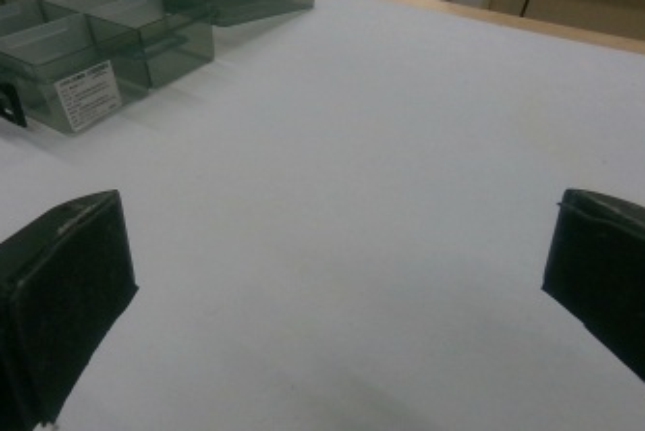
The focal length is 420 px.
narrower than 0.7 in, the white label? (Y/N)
N

